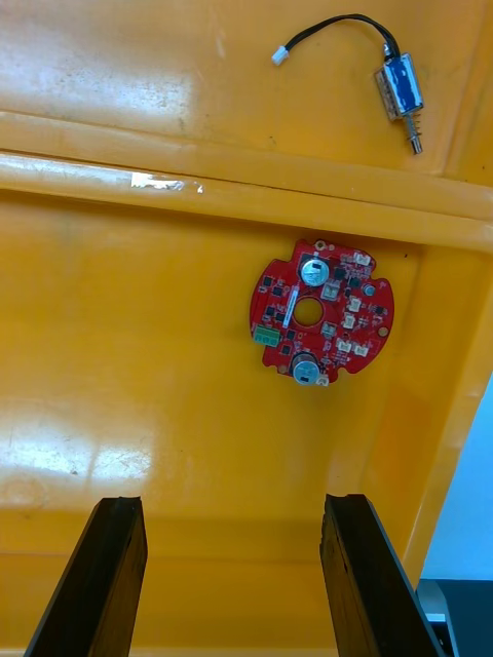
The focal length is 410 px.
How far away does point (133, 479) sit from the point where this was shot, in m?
Point (133, 479) sits about 0.296 metres away.

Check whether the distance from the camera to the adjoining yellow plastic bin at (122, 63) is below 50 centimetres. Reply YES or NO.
YES.

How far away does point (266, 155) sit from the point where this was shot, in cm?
Estimated at 17.7 centimetres.

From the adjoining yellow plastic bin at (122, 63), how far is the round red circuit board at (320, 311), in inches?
My estimate is 7.2 inches.

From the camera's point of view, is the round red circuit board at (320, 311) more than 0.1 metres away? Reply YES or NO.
YES.

